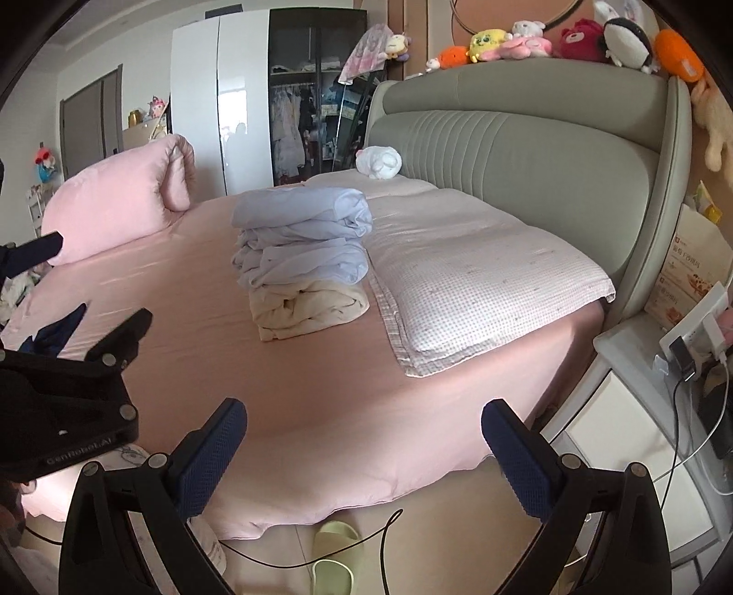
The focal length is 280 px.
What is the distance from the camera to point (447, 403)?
1.153 ft

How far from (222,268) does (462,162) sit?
74.9 centimetres

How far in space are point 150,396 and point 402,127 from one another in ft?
4.290

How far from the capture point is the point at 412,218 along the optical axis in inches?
26.79

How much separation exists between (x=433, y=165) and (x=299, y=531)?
3.845ft

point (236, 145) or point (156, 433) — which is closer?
point (156, 433)

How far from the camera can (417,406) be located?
1.079 feet

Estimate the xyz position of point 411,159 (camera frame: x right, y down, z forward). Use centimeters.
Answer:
(17.6, -63.4, 100.3)

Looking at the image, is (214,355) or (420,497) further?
(420,497)

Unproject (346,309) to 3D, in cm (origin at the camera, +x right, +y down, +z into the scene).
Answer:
(-3.0, -1.1, 40.2)

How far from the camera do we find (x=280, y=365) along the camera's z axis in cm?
35.6

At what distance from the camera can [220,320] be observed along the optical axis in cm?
43.4

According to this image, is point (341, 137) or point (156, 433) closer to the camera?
point (156, 433)

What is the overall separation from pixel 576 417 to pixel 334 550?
547 millimetres

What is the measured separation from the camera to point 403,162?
41.64 inches

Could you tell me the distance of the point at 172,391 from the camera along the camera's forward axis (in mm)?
309

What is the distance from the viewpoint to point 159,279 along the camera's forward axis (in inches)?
21.98

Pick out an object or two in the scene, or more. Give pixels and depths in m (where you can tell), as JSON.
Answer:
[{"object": "white nightstand", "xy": [642, 412]}, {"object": "big pink pillow", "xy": [119, 202]}, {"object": "green slipper", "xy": [333, 541], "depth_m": 0.465}, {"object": "flat checked pillow", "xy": [477, 279], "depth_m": 0.391}, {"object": "dark blue cloth", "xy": [55, 334]}, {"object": "pink bed sheet", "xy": [193, 321], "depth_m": 0.432}]
